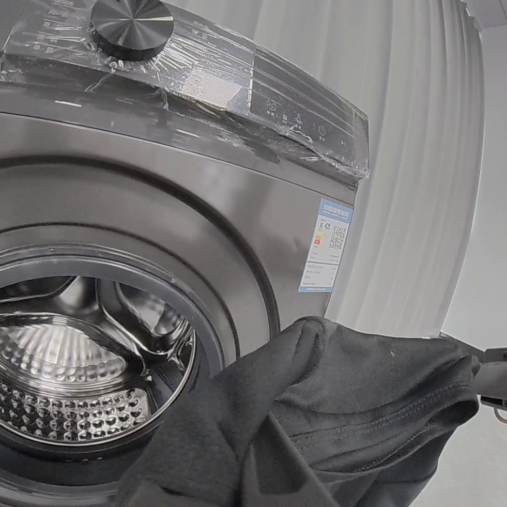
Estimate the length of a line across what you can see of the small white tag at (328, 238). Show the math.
Real span ≈ 11.0 cm
Endpoints: (315, 292), (337, 203)
Span in the image = √((337 - 315)² + (292 - 203)²) = 92 px
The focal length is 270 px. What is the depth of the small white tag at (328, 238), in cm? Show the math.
Depth = focal length × real span / span in the image = 270 × 11.0 / 92 = 32.3 cm
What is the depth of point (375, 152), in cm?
92.4
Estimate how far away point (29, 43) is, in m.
0.124
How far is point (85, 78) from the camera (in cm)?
15.1
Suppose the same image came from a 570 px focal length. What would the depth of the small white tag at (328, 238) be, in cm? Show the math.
Depth = focal length × real span / span in the image = 570 × 11.0 / 92 = 68.2 cm
